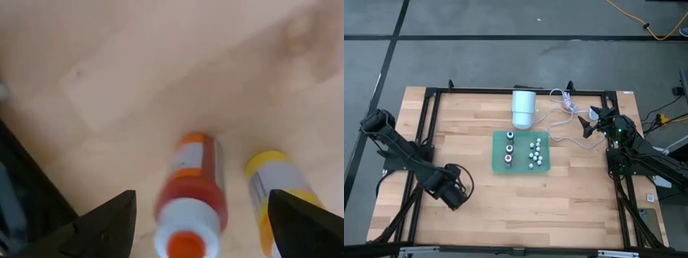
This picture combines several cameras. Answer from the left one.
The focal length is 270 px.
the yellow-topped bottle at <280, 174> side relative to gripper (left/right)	Right
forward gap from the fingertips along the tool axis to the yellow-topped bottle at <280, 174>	4.9 cm
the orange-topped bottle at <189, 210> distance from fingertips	0.4 cm
